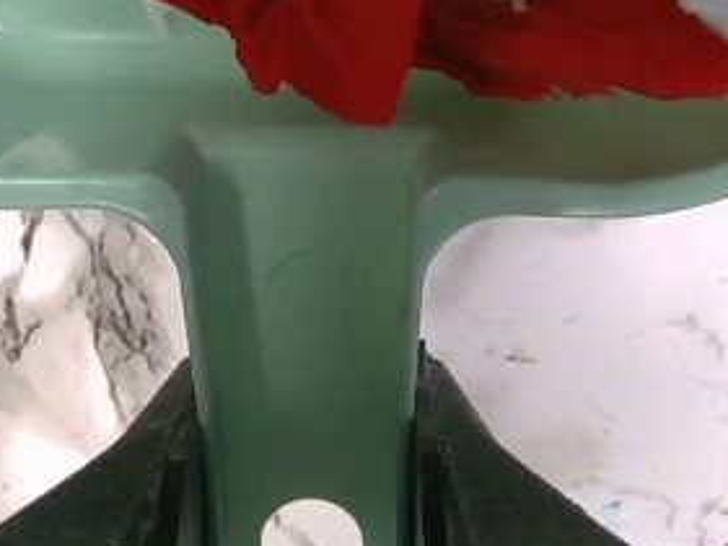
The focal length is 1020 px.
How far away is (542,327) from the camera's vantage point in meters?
0.199

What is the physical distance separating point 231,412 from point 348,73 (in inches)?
1.70

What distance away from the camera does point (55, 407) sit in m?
0.217

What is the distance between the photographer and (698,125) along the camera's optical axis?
0.364 feet

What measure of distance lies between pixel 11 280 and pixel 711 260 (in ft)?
0.442

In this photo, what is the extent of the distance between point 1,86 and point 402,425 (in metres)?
0.064

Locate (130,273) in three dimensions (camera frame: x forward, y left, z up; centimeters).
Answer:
(19.8, 4.5, 0.0)

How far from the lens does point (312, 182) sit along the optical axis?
0.367ft

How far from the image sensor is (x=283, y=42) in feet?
0.330

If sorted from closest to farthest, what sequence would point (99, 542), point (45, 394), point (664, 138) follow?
point (99, 542), point (664, 138), point (45, 394)

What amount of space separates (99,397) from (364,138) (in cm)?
12.3

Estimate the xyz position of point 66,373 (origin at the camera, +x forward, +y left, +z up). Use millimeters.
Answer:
(212, 62, -21)

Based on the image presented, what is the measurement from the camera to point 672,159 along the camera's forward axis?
0.109m

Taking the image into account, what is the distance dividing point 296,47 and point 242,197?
0.066 feet

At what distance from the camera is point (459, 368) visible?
20.5 centimetres

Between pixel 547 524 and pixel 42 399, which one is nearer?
pixel 547 524

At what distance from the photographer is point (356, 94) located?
0.332 feet

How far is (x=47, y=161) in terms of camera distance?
0.111 meters

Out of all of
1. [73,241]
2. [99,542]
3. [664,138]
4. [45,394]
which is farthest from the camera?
[45,394]

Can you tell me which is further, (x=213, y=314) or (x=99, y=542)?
(x=213, y=314)

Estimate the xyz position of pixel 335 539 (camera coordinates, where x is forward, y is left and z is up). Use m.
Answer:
(0.232, 0.006, -0.060)

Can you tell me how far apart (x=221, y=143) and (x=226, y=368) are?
26 millimetres

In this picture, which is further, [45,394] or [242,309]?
[45,394]
